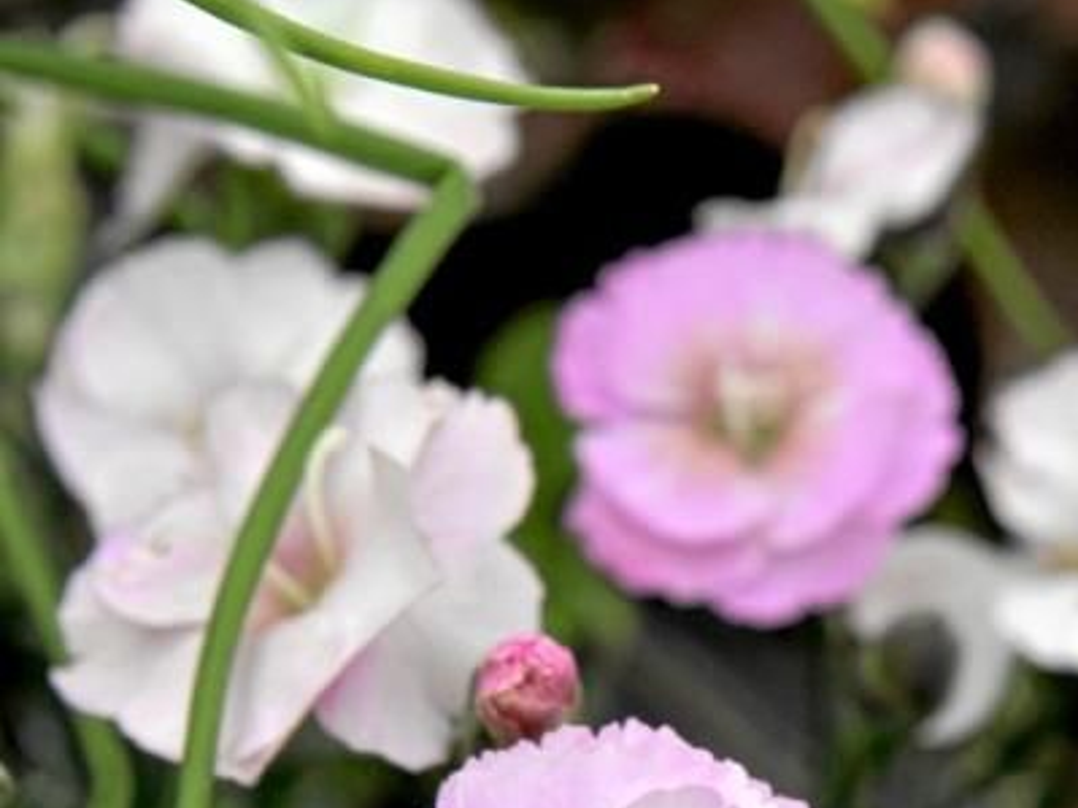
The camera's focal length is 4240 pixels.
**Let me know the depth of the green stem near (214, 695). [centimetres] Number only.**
30.4

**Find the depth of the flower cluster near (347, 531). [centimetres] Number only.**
33.1

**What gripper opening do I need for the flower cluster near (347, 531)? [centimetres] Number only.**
4.5

